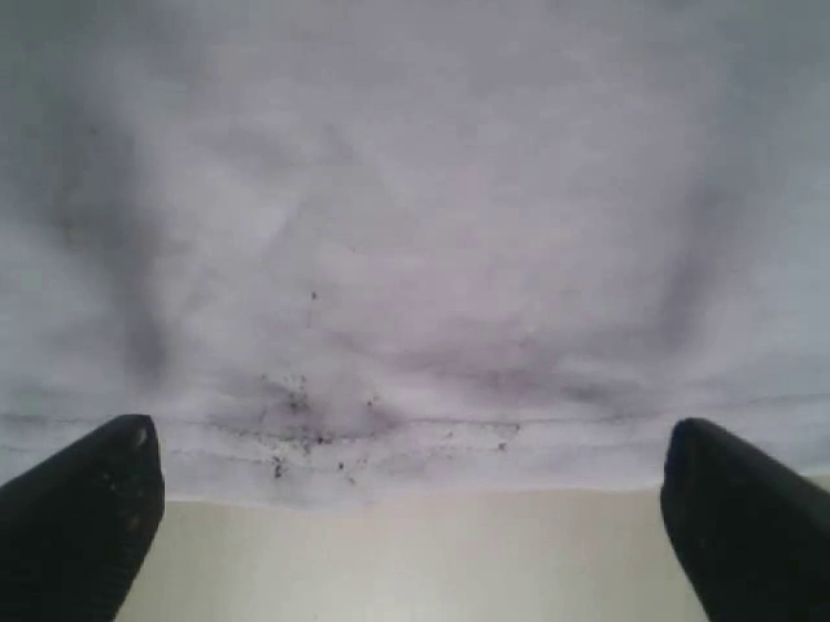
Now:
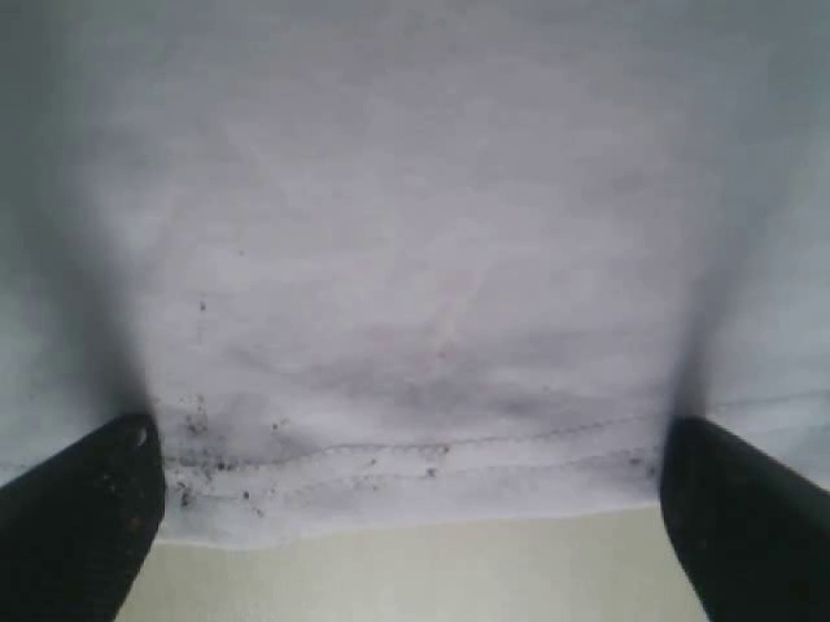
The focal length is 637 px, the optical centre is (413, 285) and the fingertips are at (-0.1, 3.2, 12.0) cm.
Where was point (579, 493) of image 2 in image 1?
[633, 470]
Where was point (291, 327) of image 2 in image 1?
[391, 316]
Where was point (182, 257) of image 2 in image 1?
[299, 249]
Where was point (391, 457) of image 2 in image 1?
[467, 432]
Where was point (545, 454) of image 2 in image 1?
[606, 435]
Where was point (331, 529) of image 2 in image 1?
[410, 494]
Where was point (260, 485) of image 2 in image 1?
[353, 456]
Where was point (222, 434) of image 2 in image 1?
[320, 411]
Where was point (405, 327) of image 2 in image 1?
[491, 319]
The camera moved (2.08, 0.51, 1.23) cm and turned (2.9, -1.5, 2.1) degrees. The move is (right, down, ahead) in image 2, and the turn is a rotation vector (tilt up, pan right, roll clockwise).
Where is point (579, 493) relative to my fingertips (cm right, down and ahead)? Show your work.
Same point in image 1: (633, 470)
Lens distortion: small
With the camera's turn undone = (633, 470) rotated by (-2.9, 1.5, -2.1) degrees = (663, 499)
Parallax in x = 663 − 579 = 84 px
Pixels from centre = 663 − 413 = 250 px
Depth = (focal length × move right − pixels from centre × move ahead) / parallax = (637 × 2.08 − 250 × 1.23) / 84 = (1324.96 − 307.5) / 84 = 1017.46 / 84 = 12.1 cm
Right of the camera = (x − centre x) × depth / focal length = (579 − 413) × 12.1 / 637 = 3.2 cm
Down from the camera = (y − centre y) × depth / focal length = (493 − 285) × 12.1 / 637 = 4.0 cm
From the fingertips = (right, down, depth) − fingertips = (3.2, 4.0, 12.1) − (-0.1, 3.2, 12.0) = (3.3, 0.8, 0.1) cm
Would closing now pinch that exact spot? maybe
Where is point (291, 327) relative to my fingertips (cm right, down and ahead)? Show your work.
Same point in image 1: (391, 316)
Lens distortion: small
With the camera's turn undone = (391, 316) rotated by (-2.9, 1.5, -2.1) degrees = (409, 349)
Parallax in x = 409 − 291 = 118 px
Pixels from centre = 409 − 413 = -4 px
Depth = (focal length × move right − pixels from centre × move ahead) / parallax = (637 × 2.08 − (-4) × 1.23) / 118 = (1324.96 − (-4.92)) / 118 = 1329.88 / 118 = 11.3 cm
Right of the camera = (x − centre x) × depth / focal length = (291 − 413) × 11.3 / 637 = -2.2 cm
Down from the camera = (y − centre y) × depth / focal length = (327 − 285) × 11.3 / 637 = 0.7 cm
From the fingertips = (right, down, depth) − fingertips = (-2.2, 0.7, 11.3) − (-0.1, 3.2, 12.0) = (-2.1, -2.5, -0.7) cm
Would closing now pinch that exact spot? no
